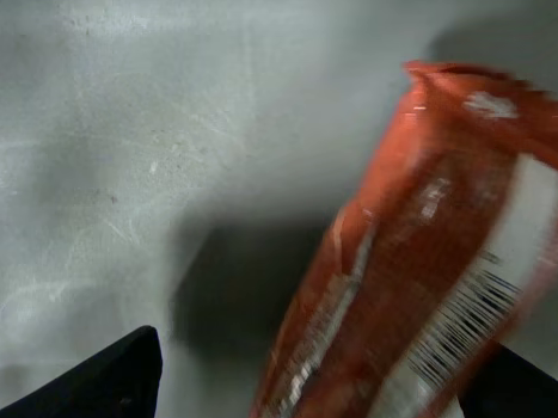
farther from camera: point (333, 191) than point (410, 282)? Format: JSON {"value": true}
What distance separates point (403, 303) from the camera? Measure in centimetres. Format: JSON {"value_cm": 7.8}
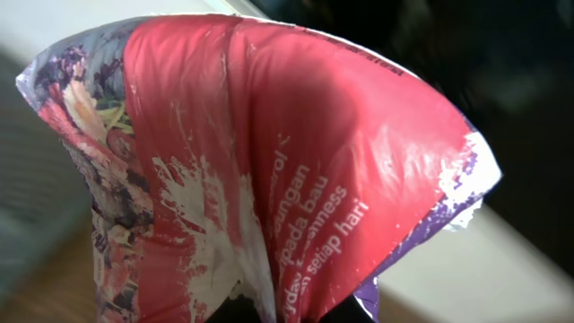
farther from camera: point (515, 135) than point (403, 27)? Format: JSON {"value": true}
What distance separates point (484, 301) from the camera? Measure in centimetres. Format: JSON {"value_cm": 84.7}
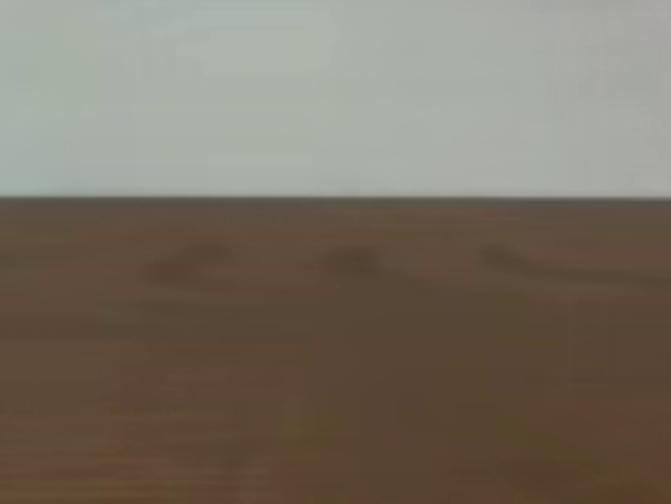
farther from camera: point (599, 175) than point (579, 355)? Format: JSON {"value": true}
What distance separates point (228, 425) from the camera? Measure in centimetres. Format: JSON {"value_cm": 41.9}
